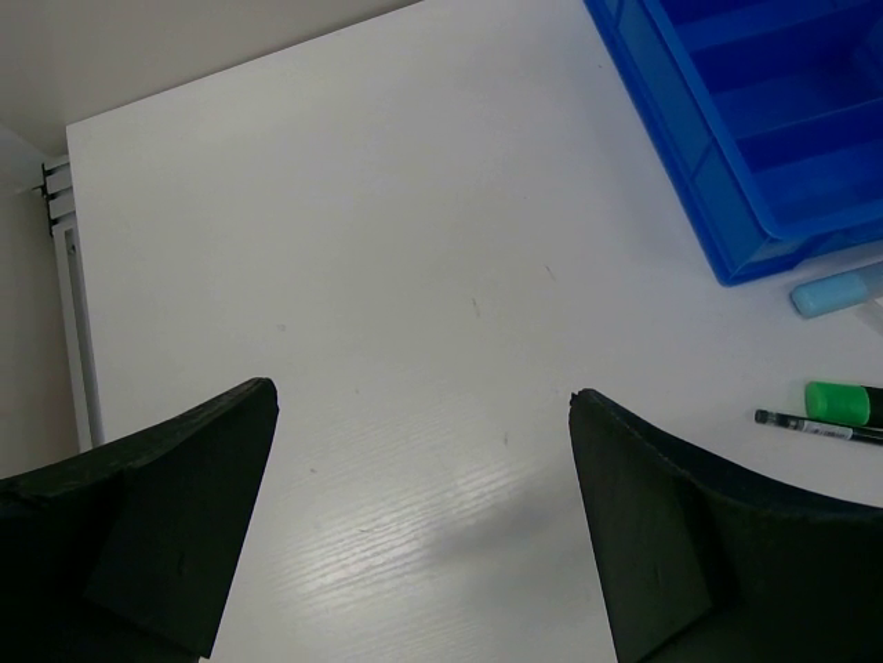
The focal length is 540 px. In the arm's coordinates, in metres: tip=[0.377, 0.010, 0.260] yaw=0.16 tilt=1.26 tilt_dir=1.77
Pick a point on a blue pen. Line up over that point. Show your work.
Blue pen: at (842, 290)
Where the gripper would land: (469, 489)
Offset right in the image ≈ 0.269 m
Offset up in the image ≈ 0.134 m
Image right, in the arm's axes = (cos(yaw), sin(yaw)) = (cos(0.16), sin(0.16)) = (0.987, 0.159)
Image up, in the arm's axes = (-sin(yaw), cos(yaw)) = (-0.159, 0.987)
Move = offset right × image right + offset up × image up = 0.269 × (0.987, 0.159) + 0.134 × (-0.159, 0.987) = (0.244, 0.175) m
Goal = tip + move = (0.377, 0.010) + (0.244, 0.175) = (0.621, 0.185) m
Distance to move = √(0.244² + 0.175²) = 0.300 m
Lined up to begin with (within 0.02 m)? 0.300 ≥ 0.02, so no
